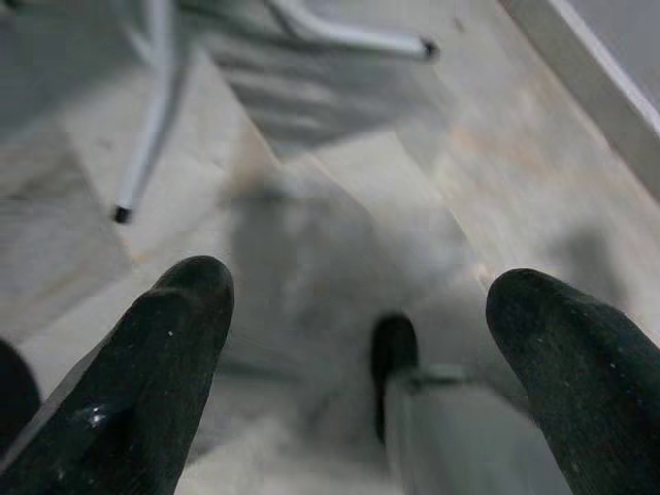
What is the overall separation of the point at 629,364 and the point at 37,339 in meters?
0.797

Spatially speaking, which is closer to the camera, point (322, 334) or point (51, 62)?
point (322, 334)

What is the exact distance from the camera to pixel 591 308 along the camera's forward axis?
0.241 ft

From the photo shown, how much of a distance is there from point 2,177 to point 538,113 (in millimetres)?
961

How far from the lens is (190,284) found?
3.31 inches

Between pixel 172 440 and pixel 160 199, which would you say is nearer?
pixel 172 440

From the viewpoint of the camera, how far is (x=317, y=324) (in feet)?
2.156

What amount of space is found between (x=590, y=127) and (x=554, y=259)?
23.5cm

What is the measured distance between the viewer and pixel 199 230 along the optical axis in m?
0.675

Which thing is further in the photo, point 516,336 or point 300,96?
point 300,96

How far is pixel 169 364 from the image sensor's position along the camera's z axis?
64 mm

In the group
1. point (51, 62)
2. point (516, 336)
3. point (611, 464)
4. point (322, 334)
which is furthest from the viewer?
point (51, 62)

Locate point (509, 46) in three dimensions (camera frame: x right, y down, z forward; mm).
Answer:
(307, -352, 719)

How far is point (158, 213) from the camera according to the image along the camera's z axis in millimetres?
681

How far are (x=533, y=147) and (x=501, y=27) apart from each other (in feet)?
0.739

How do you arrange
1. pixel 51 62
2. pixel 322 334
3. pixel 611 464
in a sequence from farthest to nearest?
pixel 51 62
pixel 322 334
pixel 611 464

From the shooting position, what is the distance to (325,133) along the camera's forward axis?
701mm

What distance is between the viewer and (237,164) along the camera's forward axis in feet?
2.266

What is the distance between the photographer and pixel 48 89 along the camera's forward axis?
82.8cm

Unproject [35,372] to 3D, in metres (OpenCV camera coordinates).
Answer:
(-0.465, 0.193, 0.653)

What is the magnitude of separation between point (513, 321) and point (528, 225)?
0.650 metres

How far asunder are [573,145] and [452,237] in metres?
0.260

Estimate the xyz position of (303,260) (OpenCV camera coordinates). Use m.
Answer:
(-0.047, 0.018, 0.672)
